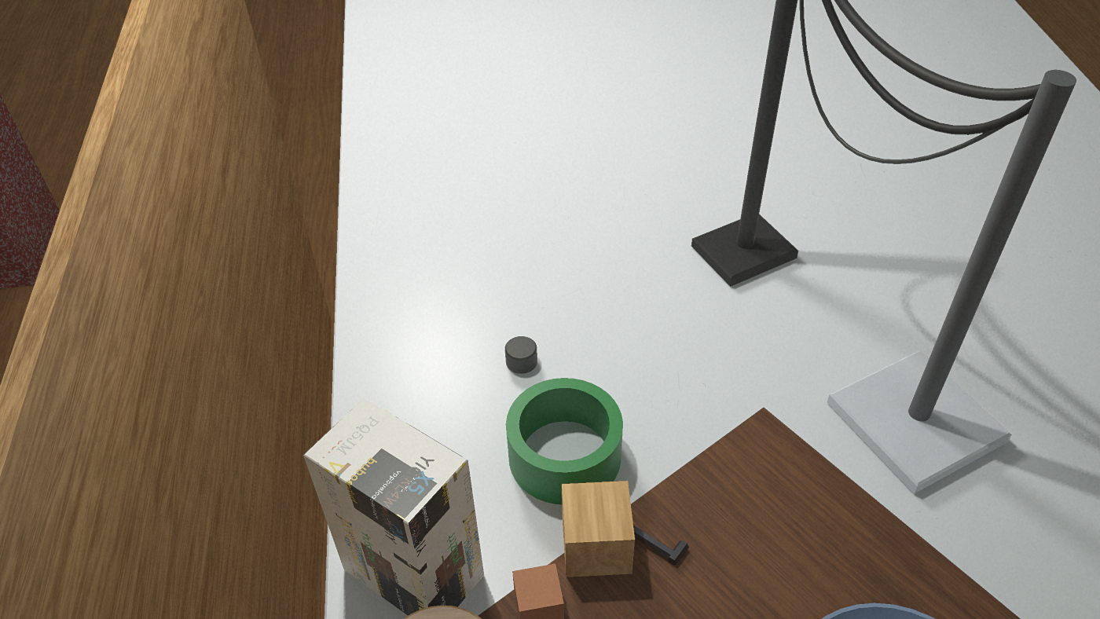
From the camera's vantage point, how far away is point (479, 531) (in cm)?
79.3

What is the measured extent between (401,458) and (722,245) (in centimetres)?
48.0

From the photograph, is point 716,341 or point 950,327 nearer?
point 950,327

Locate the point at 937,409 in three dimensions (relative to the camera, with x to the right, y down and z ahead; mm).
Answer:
(343, 89, 851)

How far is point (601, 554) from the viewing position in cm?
74.0

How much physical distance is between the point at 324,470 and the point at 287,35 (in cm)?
251.8

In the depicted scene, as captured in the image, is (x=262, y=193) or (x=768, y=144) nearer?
(x=768, y=144)

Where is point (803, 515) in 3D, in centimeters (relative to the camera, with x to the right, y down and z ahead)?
(21.0, 17.1, 79.7)

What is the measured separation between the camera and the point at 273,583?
131.4 centimetres

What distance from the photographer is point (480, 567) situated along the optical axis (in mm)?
751

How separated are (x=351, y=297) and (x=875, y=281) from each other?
1.757 ft

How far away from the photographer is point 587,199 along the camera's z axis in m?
1.082

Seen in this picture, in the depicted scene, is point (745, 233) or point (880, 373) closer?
point (880, 373)

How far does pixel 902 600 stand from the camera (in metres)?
0.743

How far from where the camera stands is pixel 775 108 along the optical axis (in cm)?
87.5

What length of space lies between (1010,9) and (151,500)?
1.263 metres

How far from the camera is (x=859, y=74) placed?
49.00 inches

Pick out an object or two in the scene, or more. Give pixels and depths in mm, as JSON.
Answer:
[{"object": "block", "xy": [597, 529], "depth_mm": 732}]
